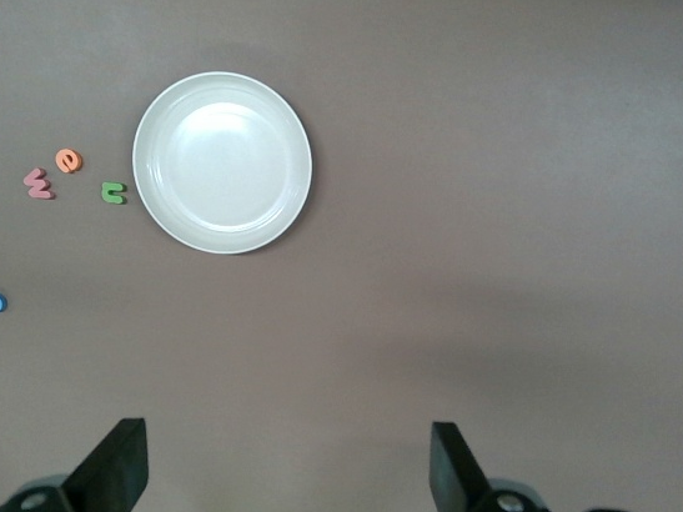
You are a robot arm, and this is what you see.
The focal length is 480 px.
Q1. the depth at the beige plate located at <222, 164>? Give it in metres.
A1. I'd say 0.549 metres.

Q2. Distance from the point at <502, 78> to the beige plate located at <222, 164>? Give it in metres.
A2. I'd say 0.330 metres.

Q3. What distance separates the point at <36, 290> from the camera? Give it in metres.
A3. Depth: 0.578 metres.

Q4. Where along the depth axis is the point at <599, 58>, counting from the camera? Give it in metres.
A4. Looks like 0.543 metres.

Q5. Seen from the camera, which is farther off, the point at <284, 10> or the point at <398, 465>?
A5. That would be the point at <398, 465>.

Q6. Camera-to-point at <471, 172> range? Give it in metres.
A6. About 0.566 metres from the camera.

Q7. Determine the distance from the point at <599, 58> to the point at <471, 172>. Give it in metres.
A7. 0.186 metres

